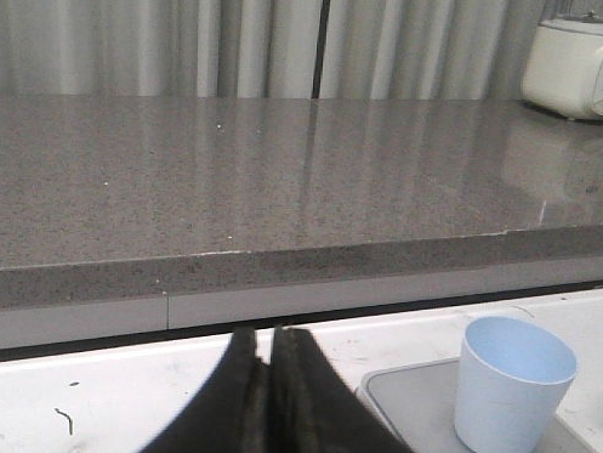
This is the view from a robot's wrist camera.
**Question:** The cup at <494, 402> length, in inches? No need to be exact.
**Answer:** 4 inches

